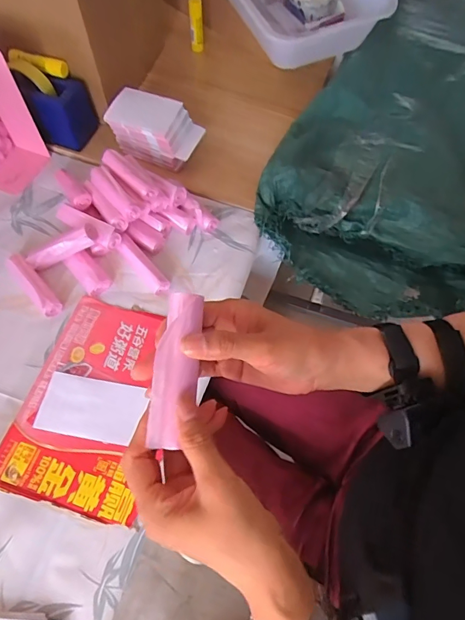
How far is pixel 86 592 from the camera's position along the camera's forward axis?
47.4cm

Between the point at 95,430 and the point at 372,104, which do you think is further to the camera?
the point at 372,104

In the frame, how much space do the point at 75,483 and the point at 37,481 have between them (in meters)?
0.05

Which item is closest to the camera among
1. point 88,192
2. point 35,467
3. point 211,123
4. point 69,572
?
point 69,572

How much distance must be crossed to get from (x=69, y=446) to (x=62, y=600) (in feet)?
0.56

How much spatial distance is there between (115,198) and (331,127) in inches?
16.63

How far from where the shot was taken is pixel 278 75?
0.85m

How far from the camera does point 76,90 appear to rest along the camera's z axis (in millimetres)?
726

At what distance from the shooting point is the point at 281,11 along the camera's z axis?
0.77 metres

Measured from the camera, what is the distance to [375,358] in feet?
1.15

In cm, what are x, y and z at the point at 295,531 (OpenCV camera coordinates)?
(7.2, 25.5, 47.5)

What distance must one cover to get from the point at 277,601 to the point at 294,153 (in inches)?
25.51

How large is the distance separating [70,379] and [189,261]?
0.854 ft

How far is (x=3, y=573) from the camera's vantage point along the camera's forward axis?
479mm

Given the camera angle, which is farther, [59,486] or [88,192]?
[88,192]

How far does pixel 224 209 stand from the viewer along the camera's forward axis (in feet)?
2.41

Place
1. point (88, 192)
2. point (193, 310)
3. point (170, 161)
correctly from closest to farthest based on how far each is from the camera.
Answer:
1. point (193, 310)
2. point (88, 192)
3. point (170, 161)

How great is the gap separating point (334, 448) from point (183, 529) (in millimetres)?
320

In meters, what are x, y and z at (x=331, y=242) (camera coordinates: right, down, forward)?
(0.178, -0.120, 0.740)

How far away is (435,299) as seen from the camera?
70.4 centimetres

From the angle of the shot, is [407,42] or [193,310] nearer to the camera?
[193,310]

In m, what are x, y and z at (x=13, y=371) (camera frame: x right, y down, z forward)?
(-0.313, 0.088, 0.592)

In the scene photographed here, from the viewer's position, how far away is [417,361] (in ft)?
1.17
